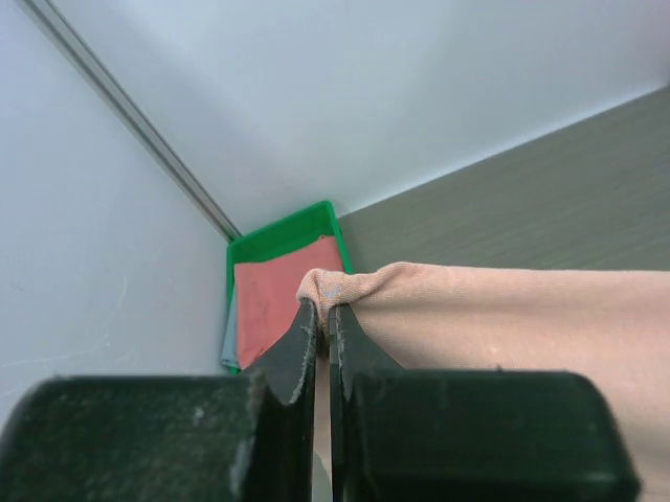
<question>what depth is the surface at (x=200, y=169) at
Round it. Spell it out.</question>
<answer>Seventy-eight centimetres</answer>
<question>Which is the more faraway one, the surface at (x=438, y=141) or the surface at (x=401, y=312)?</question>
<answer>The surface at (x=438, y=141)</answer>
<question>how far between the surface at (x=110, y=35) and the surface at (x=324, y=32)
Round it. Spell it out.</question>
<answer>Thirty-two centimetres</answer>
<question>Work out whether the surface at (x=401, y=139) or the surface at (x=324, y=32) is the more distant one.</question>
<answer>The surface at (x=401, y=139)</answer>
<question>How far does the surface at (x=513, y=358) lie from the point of view of this shot? Round it. Spell it out.</question>
<answer>Sixteen centimetres</answer>
<question>So how far is the surface at (x=438, y=141) from the surface at (x=401, y=312)? Round it. Spell it out.</question>
<answer>Seventy-three centimetres</answer>
